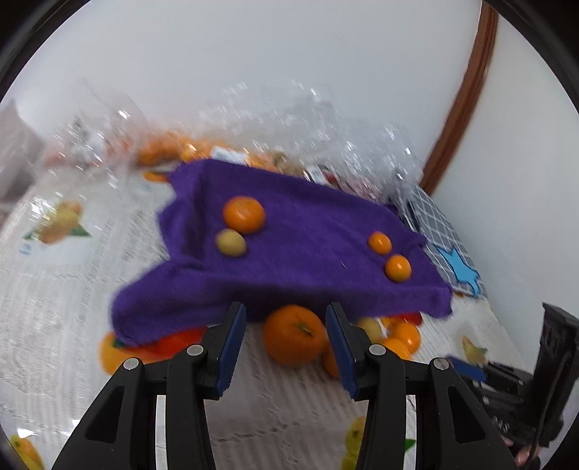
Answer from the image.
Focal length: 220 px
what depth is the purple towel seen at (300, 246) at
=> approx. 24.9 centimeters
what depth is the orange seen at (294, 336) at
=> approx. 12.9 centimeters
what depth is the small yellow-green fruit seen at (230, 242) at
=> approx. 18.7 centimeters
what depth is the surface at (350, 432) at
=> approx. 11.3 centimeters
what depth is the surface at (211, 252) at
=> approx. 19.5 centimeters
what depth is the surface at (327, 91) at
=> approx. 39.0 centimeters
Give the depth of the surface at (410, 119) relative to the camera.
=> approx. 48.9 centimeters
